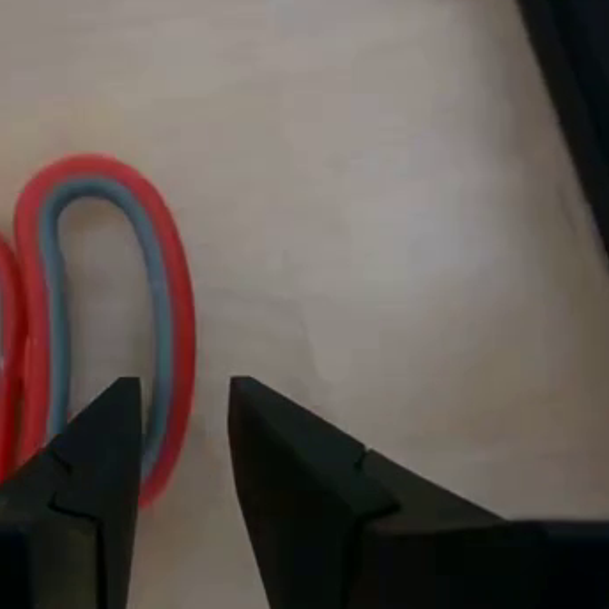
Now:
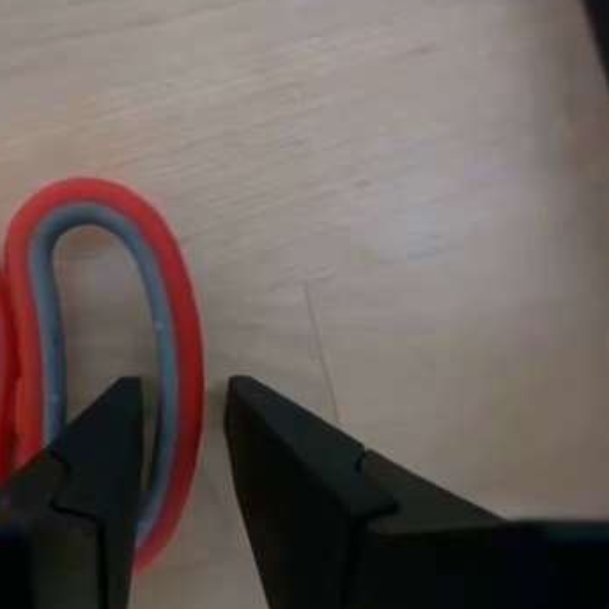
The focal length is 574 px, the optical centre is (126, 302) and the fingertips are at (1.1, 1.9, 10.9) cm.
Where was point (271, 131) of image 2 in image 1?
[252, 120]
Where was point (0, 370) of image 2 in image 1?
[9, 332]
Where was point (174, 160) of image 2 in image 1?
[165, 144]
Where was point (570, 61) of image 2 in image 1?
[507, 61]
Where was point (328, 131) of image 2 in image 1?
[301, 120]
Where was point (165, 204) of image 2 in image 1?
[159, 179]
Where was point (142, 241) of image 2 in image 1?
[141, 212]
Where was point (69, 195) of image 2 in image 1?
[74, 168]
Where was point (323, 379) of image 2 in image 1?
[302, 342]
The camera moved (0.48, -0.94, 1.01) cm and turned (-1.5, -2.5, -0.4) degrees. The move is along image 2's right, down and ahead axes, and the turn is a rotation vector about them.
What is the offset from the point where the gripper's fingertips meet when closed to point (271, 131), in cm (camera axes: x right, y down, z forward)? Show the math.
Same point in image 1: (252, 120)
Lens distortion: small
Corrected for the turn = (252, 120) rotated by (1.5, 2.5, 0.4) degrees = (281, 102)
Disparity in y = 102 - 131 = -29 px
Pixels from centre = 102 - 302 = -200 px
Depth = (focal length * move down - pixels from centre * move ahead) / disparity = (574 * (-0.94) - (-200) * 1.01) / (-29) = (-539.56 - (-202)) / (-29) = -337.56 / (-29) = 11.6 cm
Right of the camera = (x - centre x) * depth / focal length = (271 - 126) * 11.6 / 574 = 2.9 cm
Down from the camera = (y - centre y) * depth / focal length = (131 - 302) * 11.6 / 574 = -3.5 cm
From the fingertips = (right, down, depth) - fingertips = (2.9, -3.5, 11.6) - (1.1, 1.9, 10.9) = (1.8, -5.4, 0.7) cm
Would the fingertips close on that exact spot? no
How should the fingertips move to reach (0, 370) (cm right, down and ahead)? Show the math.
Same point in image 1: (9, 332)
Lens distortion: small
Corrected for the turn = (9, 332) rotated by (1.5, 2.5, 0.4) degrees = (35, 316)
Disparity in y = 316 - 370 = -54 px
Pixels from centre = 316 - 302 = 14 px
Depth = (focal length * move down - pixels from centre * move ahead) / disparity = (574 * (-0.94) - 14 * 1.01) / (-54) = (-539.56 - 14.14) / (-54) = -553.7 / (-54) = 10.3 cm
Right of the camera = (x - centre x) * depth / focal length = (0 - 126) * 10.3 / 574 = -2.3 cm
Down from the camera = (y - centre y) * depth / focal length = (370 - 302) * 10.3 / 574 = 1.2 cm
From the fingertips = (right, down, depth) - fingertips = (-2.3, 1.2, 10.3) - (1.1, 1.9, 10.9) = (-3.4, -0.7, -0.6) cm
Would the fingertips close on that exact spot? maybe
